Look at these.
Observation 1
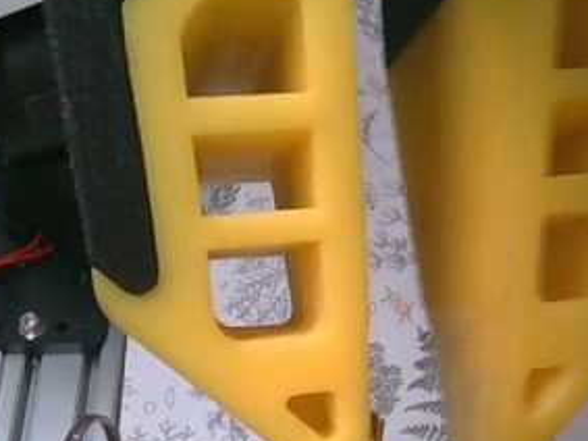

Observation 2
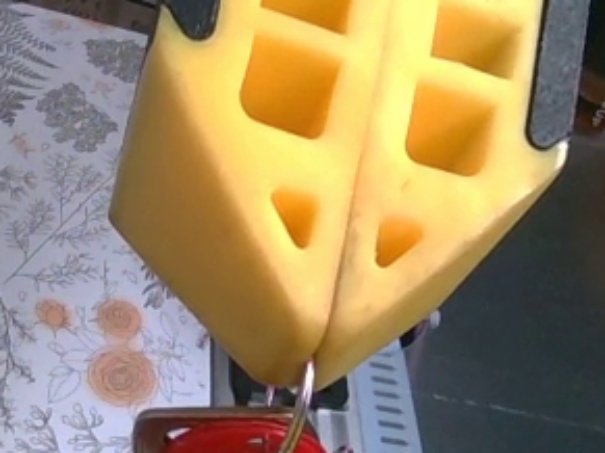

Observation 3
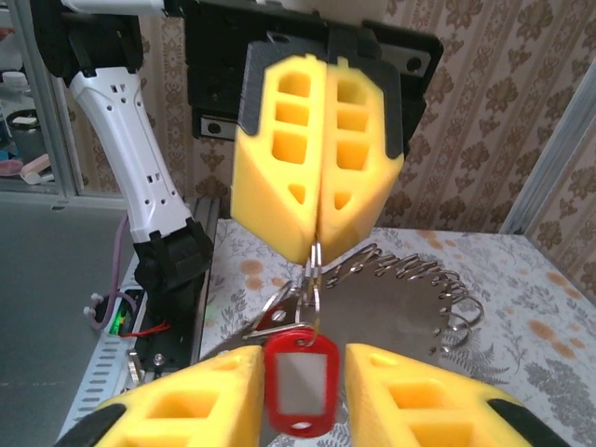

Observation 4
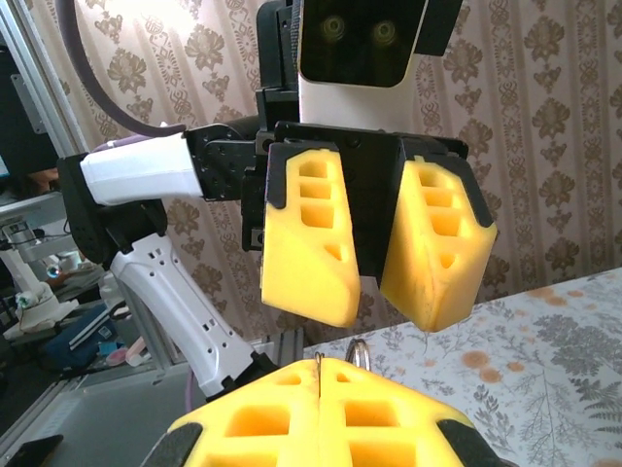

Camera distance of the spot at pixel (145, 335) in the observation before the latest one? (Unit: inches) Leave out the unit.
18.8

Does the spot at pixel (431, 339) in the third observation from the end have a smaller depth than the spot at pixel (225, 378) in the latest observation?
No

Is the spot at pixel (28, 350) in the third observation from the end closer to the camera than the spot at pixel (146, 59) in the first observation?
No

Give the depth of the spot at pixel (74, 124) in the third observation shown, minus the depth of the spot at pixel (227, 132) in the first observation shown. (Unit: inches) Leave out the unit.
23.4

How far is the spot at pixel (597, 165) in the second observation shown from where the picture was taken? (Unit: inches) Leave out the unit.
31.4

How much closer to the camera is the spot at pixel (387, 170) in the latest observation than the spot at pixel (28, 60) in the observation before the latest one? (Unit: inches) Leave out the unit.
16.3

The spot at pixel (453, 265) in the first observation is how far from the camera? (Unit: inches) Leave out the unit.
3.8

